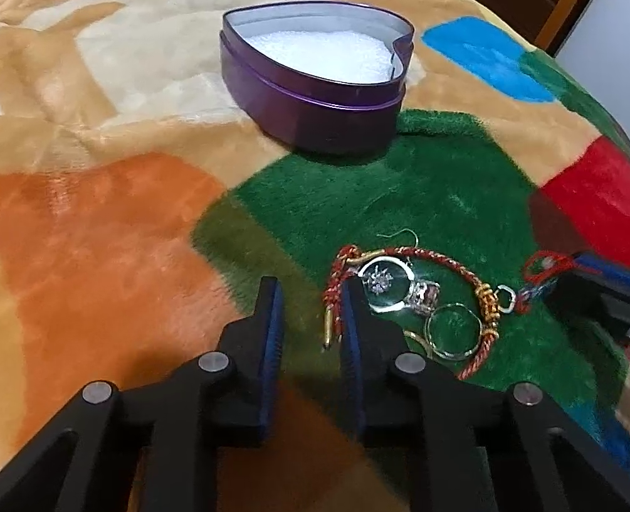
Ranking the surface at column 187, row 283 and the heart tin at column 320, row 102 by distance from the camera, which comes out farther?
Answer:
the heart tin at column 320, row 102
Tell me how much more distant the surface at column 358, row 22 is than the surface at column 346, row 83.
Answer:
about 5.5 cm
What is the depth value of the surface at column 28, row 182?
Answer:
about 11.3 cm
What's the range from the camera to the surface at column 281, row 88?
Answer:
about 14.2 cm
Does the camera see the surface at column 112, row 482 at a greater distance than the surface at column 96, row 231? True or false?
Answer:
false
What distance separates the surface at column 281, row 88 from the heart tin at column 320, row 102?
Answer:
about 1.8 cm
how far is the surface at column 96, row 231 from the surface at column 358, row 22 in real life
Answer:
about 17.4 cm
